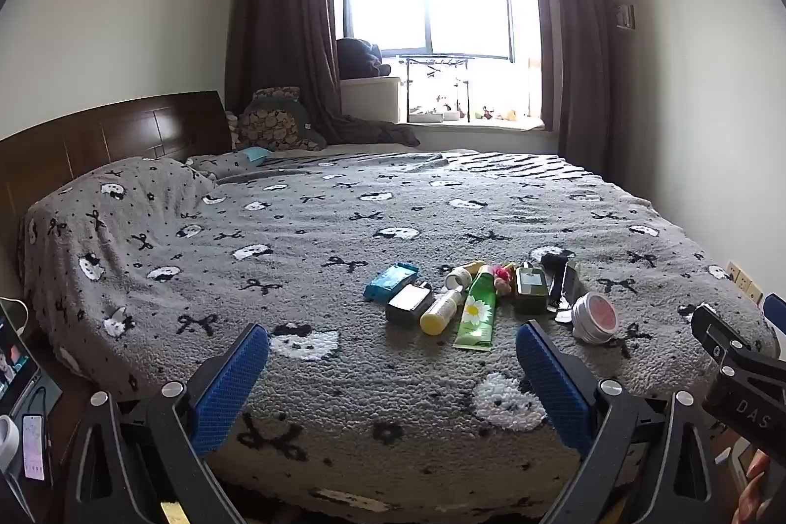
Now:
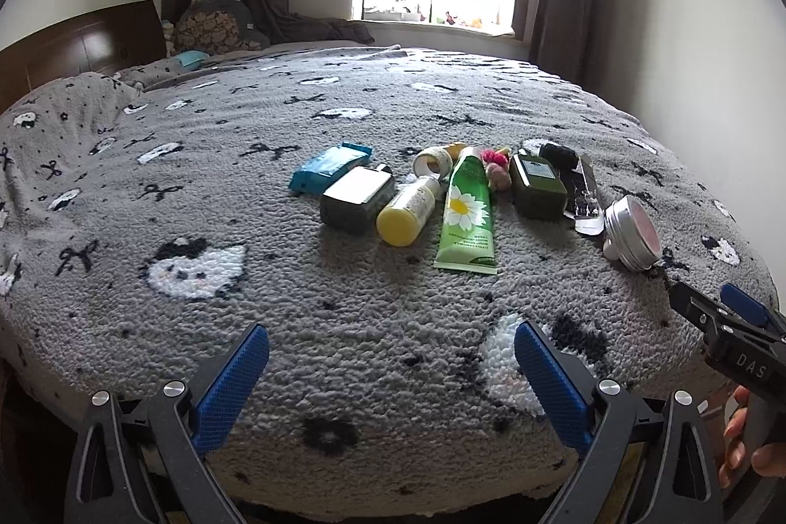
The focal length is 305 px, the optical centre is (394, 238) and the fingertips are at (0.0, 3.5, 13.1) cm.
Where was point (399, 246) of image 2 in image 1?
[433, 335]
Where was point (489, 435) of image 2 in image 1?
[476, 437]
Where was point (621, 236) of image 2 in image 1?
[580, 323]
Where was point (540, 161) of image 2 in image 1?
[535, 271]
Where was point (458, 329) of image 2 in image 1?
[461, 379]
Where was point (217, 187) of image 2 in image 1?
[310, 289]
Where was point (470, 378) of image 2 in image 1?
[466, 404]
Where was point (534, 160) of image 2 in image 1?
[531, 271]
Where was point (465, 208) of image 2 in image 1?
[476, 311]
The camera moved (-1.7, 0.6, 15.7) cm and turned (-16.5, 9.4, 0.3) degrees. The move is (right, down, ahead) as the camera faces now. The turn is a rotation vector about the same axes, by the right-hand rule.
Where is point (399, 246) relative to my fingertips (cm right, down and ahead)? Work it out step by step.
Same point in image 1: (433, 335)
Lens distortion: too large to triangulate
Depth by eye ≈ 22.2 cm
Right of the camera = (x - centre x) · depth / focal length = (399 - 394) · 22.2 / 305 = 0.4 cm
Down from the camera = (y - centre y) · depth / focal length = (246 - 238) · 22.2 / 305 = 0.6 cm
Offset = (right, down, depth) - fingertips = (0.4, 0.6, 22.2) - (0.0, 3.5, 13.1) = (0.4, -2.9, 9.1) cm
Between the fingers? no
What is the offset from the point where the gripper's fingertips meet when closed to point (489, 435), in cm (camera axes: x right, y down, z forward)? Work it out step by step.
Same point in image 1: (476, 437)
Lens distortion: too large to triangulate
Depth by eye ≈ 13.6 cm
Right of the camera ≈ 5.2 cm
Down from the camera ≈ 10.8 cm
Offset = (right, down, depth) - fingertips = (5.2, 10.8, 13.6) - (0.0, 3.5, 13.1) = (5.2, 7.3, 0.5) cm
Between the fingers? no
